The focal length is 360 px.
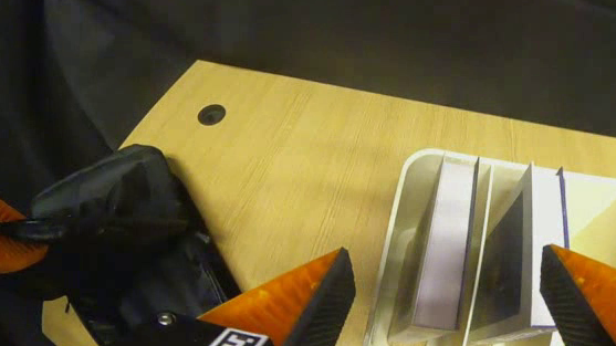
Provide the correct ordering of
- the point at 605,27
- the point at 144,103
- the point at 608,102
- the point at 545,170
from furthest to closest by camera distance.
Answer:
1. the point at 144,103
2. the point at 608,102
3. the point at 605,27
4. the point at 545,170

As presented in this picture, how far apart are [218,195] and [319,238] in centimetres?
17.3

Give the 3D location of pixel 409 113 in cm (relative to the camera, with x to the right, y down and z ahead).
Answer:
(17.3, -11.6, 58.7)

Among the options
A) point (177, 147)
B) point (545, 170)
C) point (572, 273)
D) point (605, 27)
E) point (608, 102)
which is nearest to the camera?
point (572, 273)

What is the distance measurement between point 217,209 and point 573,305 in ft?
1.590

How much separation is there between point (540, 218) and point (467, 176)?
0.232 feet

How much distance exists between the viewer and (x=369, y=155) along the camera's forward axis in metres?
0.544

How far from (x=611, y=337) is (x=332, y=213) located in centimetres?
43.1

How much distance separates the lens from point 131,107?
0.714 meters

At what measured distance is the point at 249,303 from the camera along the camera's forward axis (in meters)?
0.120

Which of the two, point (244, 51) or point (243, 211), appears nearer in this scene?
point (243, 211)

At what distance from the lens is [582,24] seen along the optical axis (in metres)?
0.309

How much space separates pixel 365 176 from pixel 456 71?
0.756 ft

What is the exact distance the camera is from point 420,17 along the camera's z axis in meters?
0.420

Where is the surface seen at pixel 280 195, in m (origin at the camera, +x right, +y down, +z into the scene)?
(-0.041, 0.037, 0.522)

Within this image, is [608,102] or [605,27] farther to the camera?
[608,102]

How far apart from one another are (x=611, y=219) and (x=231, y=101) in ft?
2.115

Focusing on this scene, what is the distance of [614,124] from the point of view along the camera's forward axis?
0.443 metres

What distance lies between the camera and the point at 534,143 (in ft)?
1.633

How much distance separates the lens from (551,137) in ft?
1.632

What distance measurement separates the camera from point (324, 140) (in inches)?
22.67

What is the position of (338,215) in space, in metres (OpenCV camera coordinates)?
(0.040, 0.065, 0.487)

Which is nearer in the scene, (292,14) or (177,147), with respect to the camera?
(292,14)
